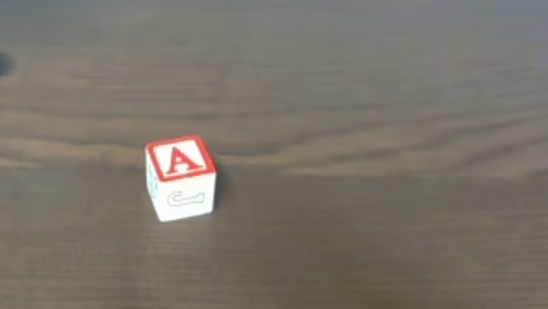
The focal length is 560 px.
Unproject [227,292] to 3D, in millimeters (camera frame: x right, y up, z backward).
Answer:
(-22, -66, -262)

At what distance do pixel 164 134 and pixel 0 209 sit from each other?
4.25 inches

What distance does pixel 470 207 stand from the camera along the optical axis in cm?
32.7

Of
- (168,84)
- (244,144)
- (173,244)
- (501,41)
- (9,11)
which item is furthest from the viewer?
(501,41)

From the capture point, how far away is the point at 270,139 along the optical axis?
1.140 feet

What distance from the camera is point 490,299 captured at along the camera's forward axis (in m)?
0.28

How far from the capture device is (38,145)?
12.38 inches

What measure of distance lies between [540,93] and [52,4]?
0.37m

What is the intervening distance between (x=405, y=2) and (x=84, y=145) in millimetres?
305

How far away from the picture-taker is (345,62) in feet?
1.38

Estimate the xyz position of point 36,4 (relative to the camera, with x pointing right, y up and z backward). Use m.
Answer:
(-0.194, 0.125, -0.434)

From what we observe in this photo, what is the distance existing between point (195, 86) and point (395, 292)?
187 mm

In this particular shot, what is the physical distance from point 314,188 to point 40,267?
0.510 feet

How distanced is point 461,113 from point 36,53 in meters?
0.29

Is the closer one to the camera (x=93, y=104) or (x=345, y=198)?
(x=345, y=198)

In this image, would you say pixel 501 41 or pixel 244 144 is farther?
pixel 501 41

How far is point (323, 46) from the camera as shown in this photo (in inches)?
17.03

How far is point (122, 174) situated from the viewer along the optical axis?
0.31 meters

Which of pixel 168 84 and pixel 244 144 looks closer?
pixel 244 144

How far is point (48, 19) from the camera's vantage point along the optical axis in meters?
0.42

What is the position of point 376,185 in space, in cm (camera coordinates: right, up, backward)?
(5.6, -1.8, -33.0)

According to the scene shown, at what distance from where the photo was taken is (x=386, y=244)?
0.978 ft

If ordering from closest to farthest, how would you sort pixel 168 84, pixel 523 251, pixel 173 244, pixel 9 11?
pixel 173 244
pixel 523 251
pixel 168 84
pixel 9 11
